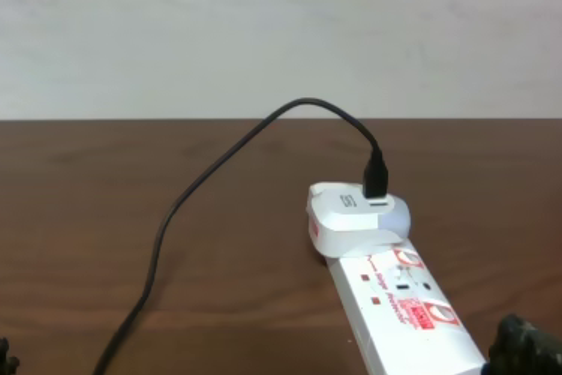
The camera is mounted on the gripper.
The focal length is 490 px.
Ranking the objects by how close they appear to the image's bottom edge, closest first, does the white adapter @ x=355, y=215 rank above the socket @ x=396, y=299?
no
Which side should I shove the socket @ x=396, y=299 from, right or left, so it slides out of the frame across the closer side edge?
left
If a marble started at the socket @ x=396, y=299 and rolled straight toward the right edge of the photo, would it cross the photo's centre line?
no
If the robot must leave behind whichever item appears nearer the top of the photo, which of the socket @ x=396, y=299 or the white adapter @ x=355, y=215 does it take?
the socket
